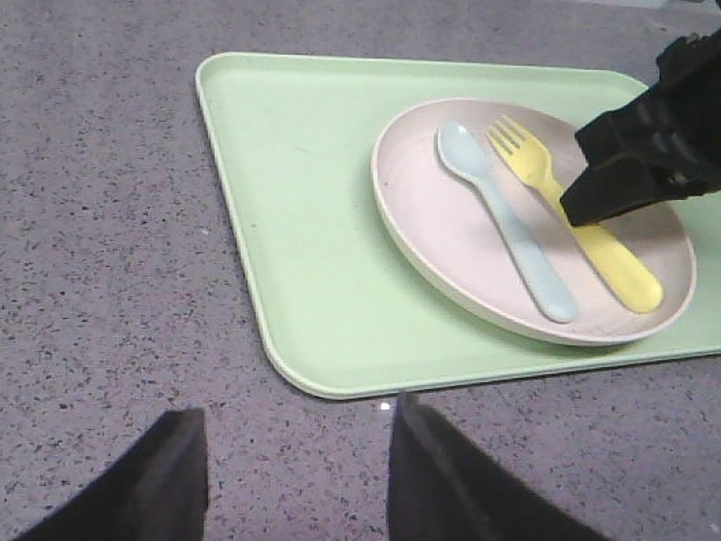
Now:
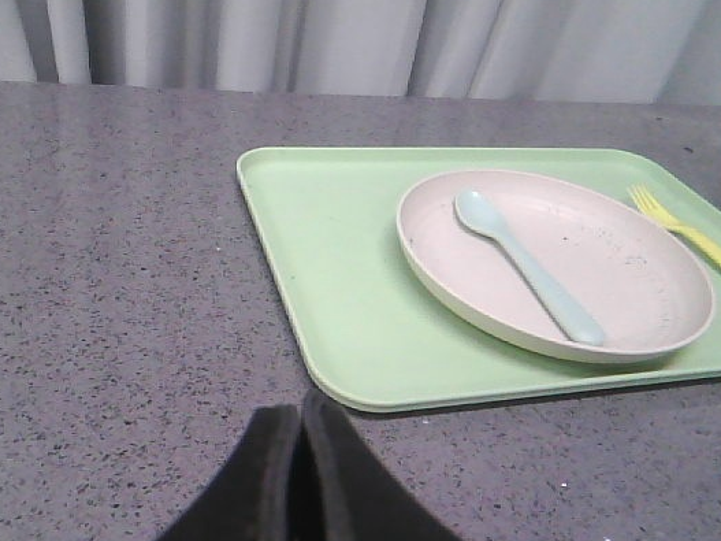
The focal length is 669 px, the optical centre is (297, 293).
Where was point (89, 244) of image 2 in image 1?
[22, 173]
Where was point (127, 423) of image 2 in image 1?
[63, 407]
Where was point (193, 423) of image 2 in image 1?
[136, 407]
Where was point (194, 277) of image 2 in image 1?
[143, 220]
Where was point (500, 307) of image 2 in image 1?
[473, 269]
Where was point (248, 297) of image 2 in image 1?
[203, 249]
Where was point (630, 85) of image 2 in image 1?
out of view
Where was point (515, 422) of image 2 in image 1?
[476, 406]
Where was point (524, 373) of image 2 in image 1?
[490, 350]
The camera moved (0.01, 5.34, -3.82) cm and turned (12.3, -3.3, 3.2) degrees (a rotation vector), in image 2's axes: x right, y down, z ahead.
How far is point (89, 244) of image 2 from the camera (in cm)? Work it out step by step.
Same point in image 1: (22, 173)
Lens distortion: small
Corrected for the turn = (22, 173) rotated by (-12.3, 3.3, -3.2) degrees = (67, 333)
Disparity in y = 333 - 244 = 89 px
Pixels from centre = 333 - 293 = 40 px
Depth = (focal length * move down - pixels from centre * move ahead) / disparity = (669 * 5.34 - 40 * (-3.82)) / 89 = (3572.46 - (-152.8)) / 89 = 3725.26 / 89 = 41.9 cm
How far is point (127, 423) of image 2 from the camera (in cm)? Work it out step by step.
Same point in image 1: (63, 407)
Lens distortion: small
Corrected for the turn = (63, 407) rotated by (-12.3, 3.3, -3.2) degrees = (103, 572)
Disparity in y = 572 - 423 = 149 px
Pixels from centre = 572 - 293 = 279 px
Depth = (focal length * move down - pixels from centre * move ahead) / disparity = (669 * 5.34 - 279 * (-3.82)) / 149 = (3572.46 - (-1065.78)) / 149 = 4638.24 / 149 = 31.1 cm
